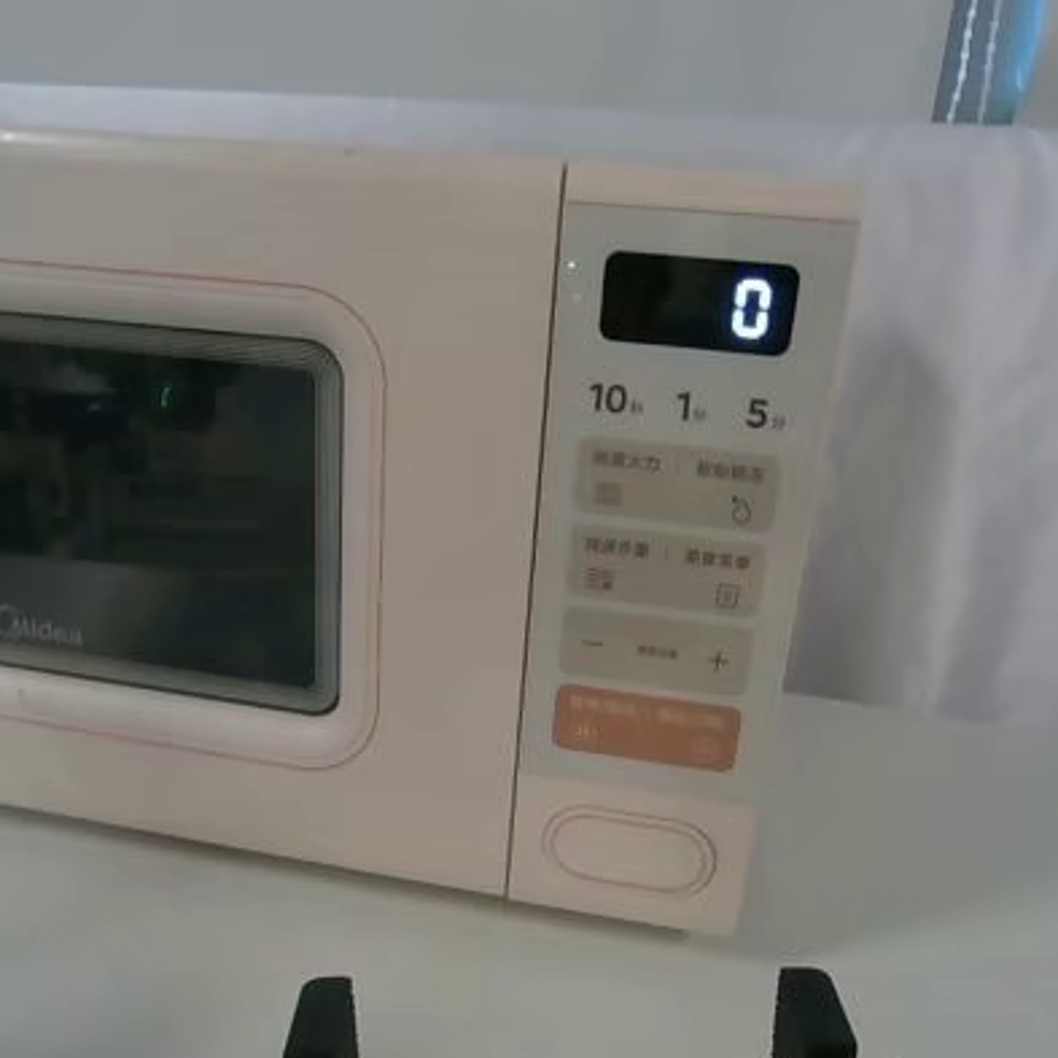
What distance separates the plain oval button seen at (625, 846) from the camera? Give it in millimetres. 356
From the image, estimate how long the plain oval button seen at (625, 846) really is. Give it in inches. 2.3
